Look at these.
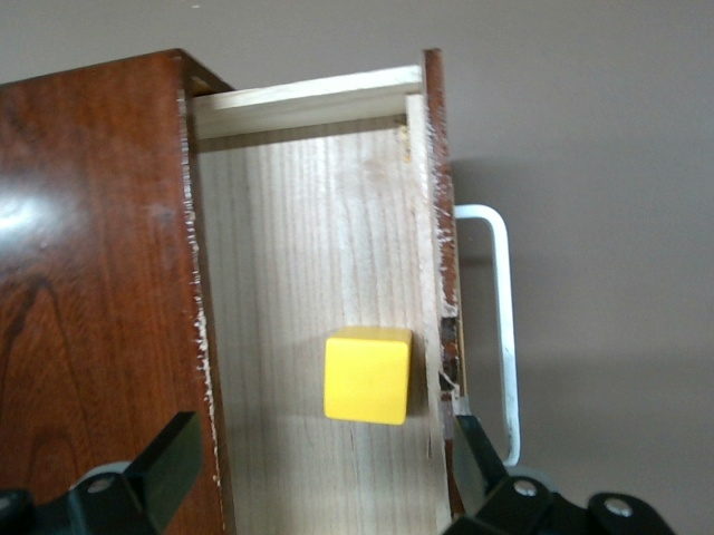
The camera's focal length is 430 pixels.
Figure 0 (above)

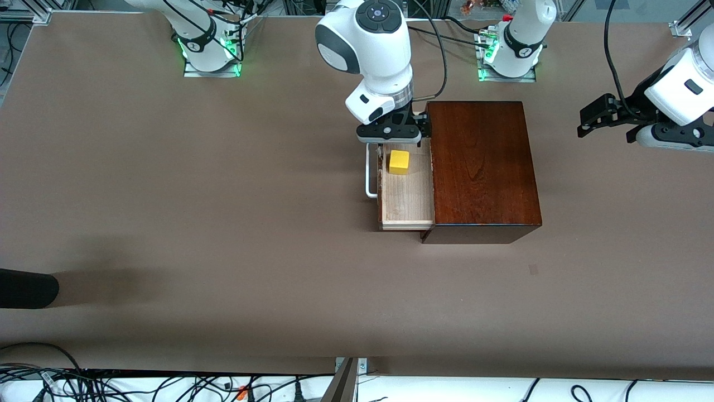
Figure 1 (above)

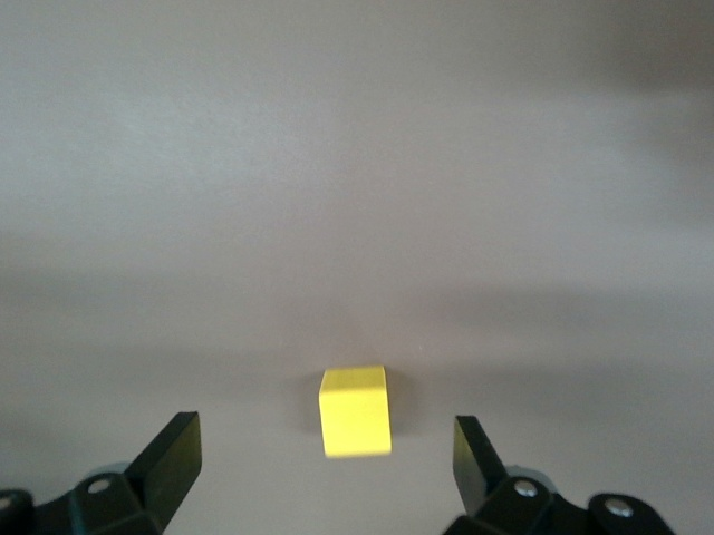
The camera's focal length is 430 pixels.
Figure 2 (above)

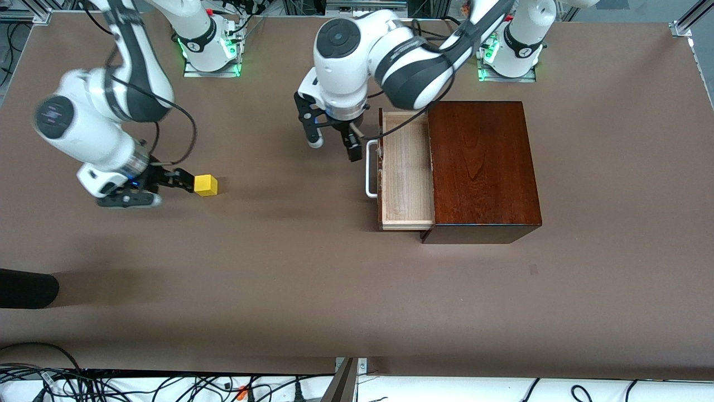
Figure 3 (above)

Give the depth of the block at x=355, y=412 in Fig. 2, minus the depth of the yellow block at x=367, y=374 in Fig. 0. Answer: 4.9 cm.
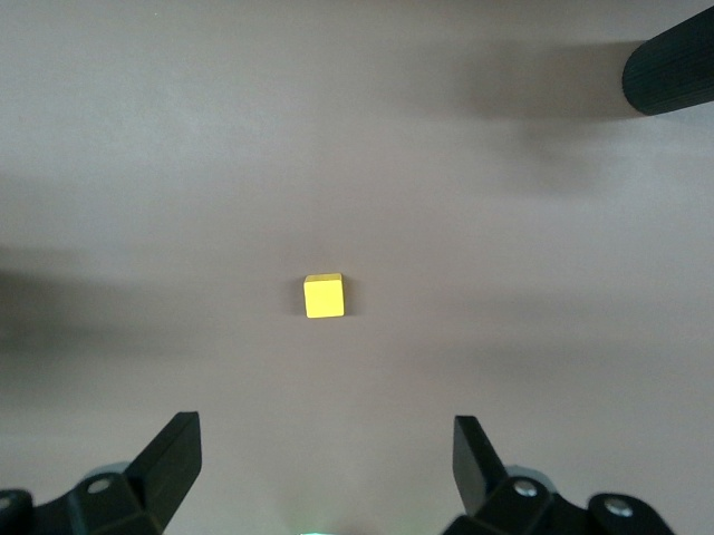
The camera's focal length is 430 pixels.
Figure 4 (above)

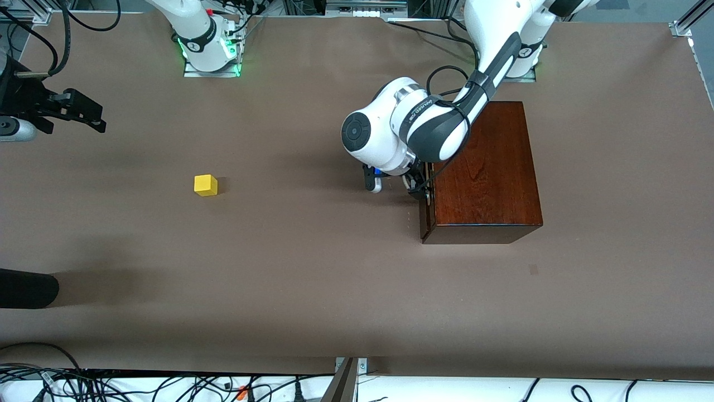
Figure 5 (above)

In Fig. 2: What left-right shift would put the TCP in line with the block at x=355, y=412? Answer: Right 0.9 cm.
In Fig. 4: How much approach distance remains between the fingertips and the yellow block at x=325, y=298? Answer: 39.6 cm.
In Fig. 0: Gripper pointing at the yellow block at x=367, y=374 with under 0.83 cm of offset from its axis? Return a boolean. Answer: False
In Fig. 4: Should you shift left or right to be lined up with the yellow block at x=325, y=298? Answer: Left.
